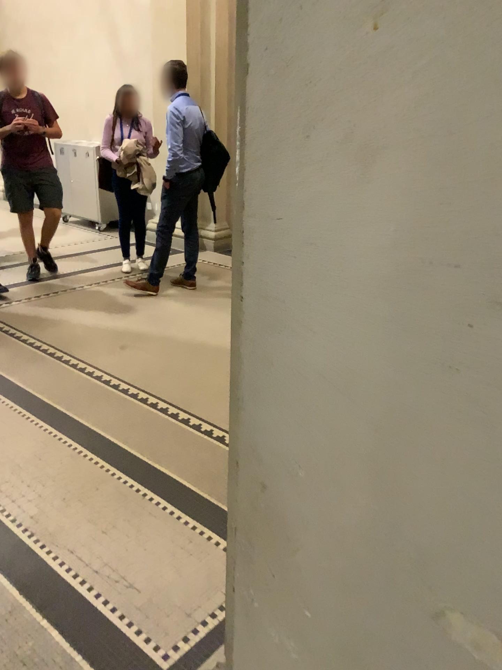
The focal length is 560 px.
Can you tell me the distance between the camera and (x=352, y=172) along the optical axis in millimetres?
549

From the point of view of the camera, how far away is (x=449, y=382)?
1.76 feet

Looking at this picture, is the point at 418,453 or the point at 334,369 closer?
the point at 418,453

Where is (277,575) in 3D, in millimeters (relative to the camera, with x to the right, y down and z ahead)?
(35, 336, 775)

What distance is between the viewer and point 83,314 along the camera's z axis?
4.17 metres

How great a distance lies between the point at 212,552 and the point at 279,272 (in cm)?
156

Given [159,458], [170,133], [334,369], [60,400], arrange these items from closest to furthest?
[334,369] → [159,458] → [60,400] → [170,133]

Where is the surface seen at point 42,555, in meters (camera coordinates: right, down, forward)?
(-0.72, 0.76, 1.92)

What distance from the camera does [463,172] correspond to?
0.48 m

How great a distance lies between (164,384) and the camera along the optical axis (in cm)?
312

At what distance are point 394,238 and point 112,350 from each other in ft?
10.5

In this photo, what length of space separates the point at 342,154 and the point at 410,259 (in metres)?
0.12

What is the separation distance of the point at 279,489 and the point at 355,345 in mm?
241

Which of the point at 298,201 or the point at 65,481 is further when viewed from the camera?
the point at 65,481

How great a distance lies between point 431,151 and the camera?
1.62 feet

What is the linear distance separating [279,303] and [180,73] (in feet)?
13.3

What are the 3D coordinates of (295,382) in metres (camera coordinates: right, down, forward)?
(0.05, 0.06, 0.66)

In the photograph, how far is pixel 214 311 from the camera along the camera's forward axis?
14.0ft

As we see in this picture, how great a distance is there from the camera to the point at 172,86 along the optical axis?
4230mm

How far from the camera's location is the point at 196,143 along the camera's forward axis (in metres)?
4.30

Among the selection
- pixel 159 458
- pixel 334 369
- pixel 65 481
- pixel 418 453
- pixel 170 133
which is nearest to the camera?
pixel 418 453

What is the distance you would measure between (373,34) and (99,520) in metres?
1.98
